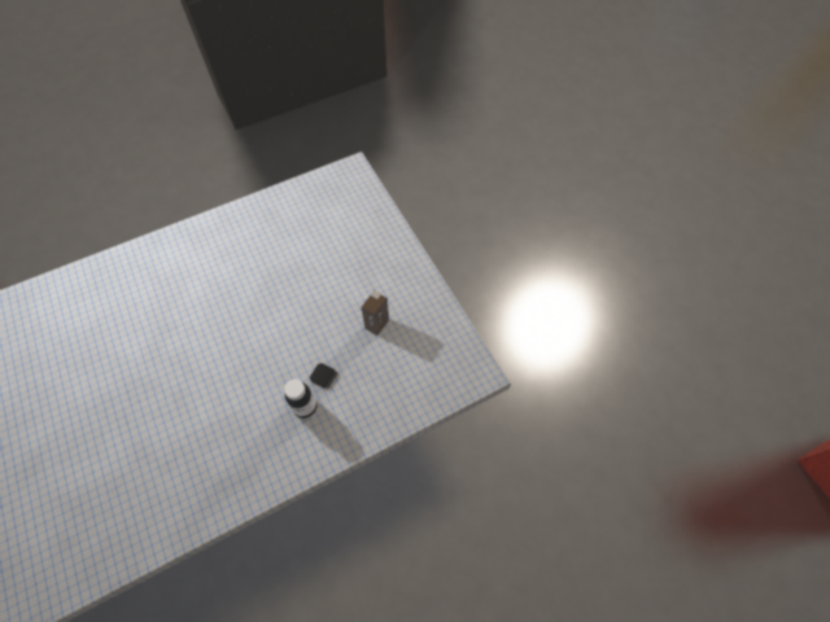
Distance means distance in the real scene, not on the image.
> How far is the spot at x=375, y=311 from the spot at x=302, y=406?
8 inches
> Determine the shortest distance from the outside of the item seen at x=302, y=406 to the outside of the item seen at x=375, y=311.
6 inches
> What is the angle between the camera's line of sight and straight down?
28°
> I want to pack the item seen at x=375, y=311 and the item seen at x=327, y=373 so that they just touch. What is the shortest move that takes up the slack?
4 inches
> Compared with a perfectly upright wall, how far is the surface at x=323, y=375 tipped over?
89°
